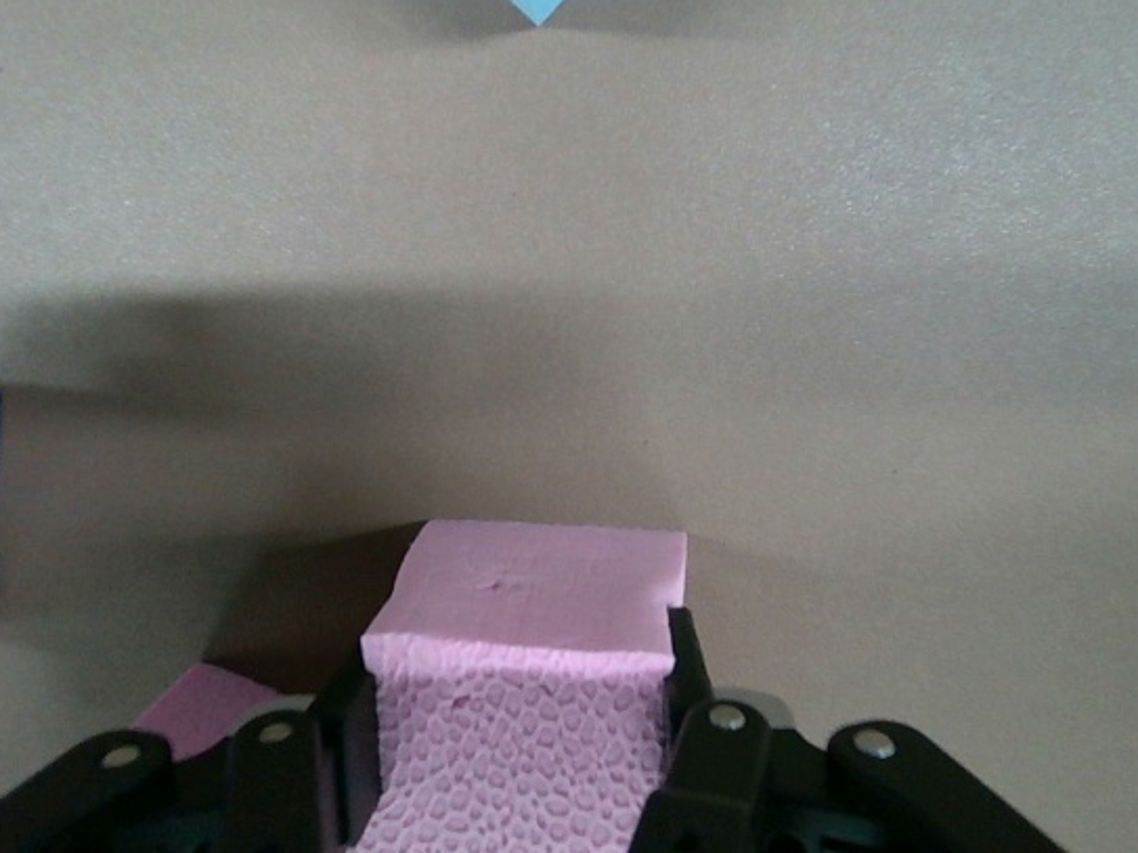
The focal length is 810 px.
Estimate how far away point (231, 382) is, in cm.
18.5
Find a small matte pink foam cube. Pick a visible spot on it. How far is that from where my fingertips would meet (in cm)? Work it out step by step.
Where the fingertips would meet: pixel (529, 648), depth ≈ 16.4 cm
Small matte pink foam cube: pixel (524, 684), depth ≈ 13.1 cm
Forward = object depth - fingertip depth = 13.1 - 16.4 = -3.3 cm
Right of the fingertips ≈ 0.1 cm
Down from the fingertips ≈ -0.6 cm
Distance = sqrt(forward^2 + right^2 + down^2) = sqrt((-3.3)^2 + 0.1^2 + (-0.6)^2) = 3.4 cm
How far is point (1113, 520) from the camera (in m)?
0.183
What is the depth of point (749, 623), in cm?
18.9
